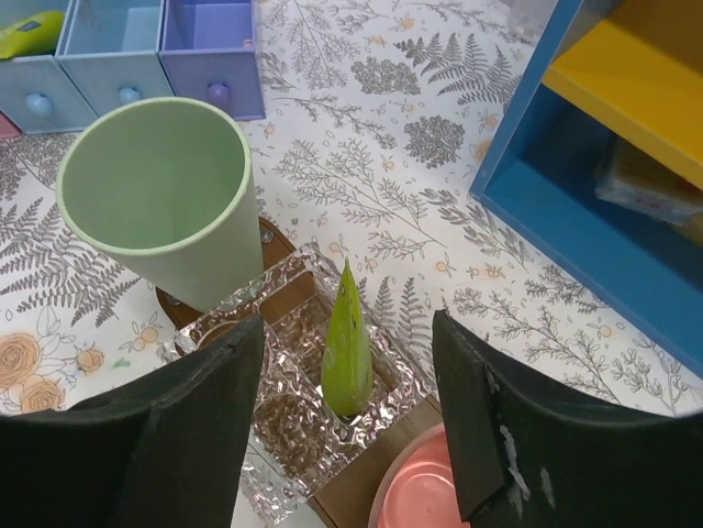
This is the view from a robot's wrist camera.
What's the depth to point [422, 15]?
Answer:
The depth of point [422, 15] is 18.7 inches.
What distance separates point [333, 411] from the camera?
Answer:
The depth of point [333, 411] is 7.9 inches.
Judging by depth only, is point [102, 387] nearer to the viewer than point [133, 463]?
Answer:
nope
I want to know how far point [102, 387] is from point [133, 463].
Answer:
Going straight from point [102, 387] to point [133, 463] covers 11.4 inches.
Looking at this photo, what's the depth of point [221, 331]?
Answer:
From the lens, point [221, 331] is about 8.6 inches away.
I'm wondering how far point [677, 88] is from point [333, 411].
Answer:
Point [677, 88] lies at a distance from point [333, 411] of about 10.3 inches.
